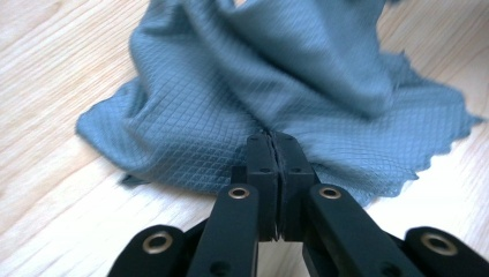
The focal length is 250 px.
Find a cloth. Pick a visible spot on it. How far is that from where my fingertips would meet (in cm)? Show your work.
Where the fingertips would meet: pixel (265, 155), depth: about 11.4 cm
Cloth: pixel (260, 74), depth: about 11.1 cm
Ahead = object depth - fingertip depth = 11.1 - 11.4 = -0.3 cm
Right of the fingertips: about -0.3 cm
Down from the fingertips: about -3.6 cm
Total distance = sqrt(ahead^2 + right^2 + down^2) = sqrt((-0.3)^2 + (-0.3)^2 + (-3.6)^2) = 3.6 cm
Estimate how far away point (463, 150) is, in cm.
11.4
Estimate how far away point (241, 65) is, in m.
0.11
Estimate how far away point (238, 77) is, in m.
0.11
